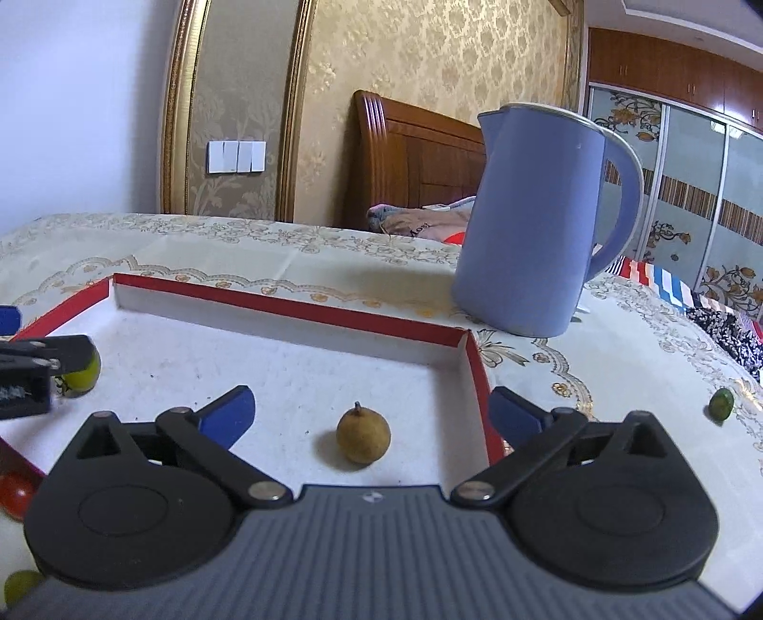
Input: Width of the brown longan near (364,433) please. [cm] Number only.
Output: 2.9
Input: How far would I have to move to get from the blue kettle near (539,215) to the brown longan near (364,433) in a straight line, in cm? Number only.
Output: 26.4
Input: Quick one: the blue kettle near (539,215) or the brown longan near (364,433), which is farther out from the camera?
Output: blue kettle
